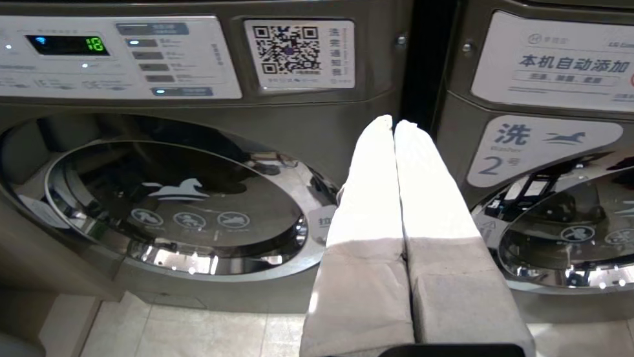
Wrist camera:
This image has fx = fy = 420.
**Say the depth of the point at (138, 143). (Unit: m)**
0.584 m or so.

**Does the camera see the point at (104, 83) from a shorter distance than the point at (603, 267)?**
Yes.

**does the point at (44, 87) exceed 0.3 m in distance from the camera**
Yes.

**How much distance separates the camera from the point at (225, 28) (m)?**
The camera is 0.383 m from the point at (225, 28).

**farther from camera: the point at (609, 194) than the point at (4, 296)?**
No.

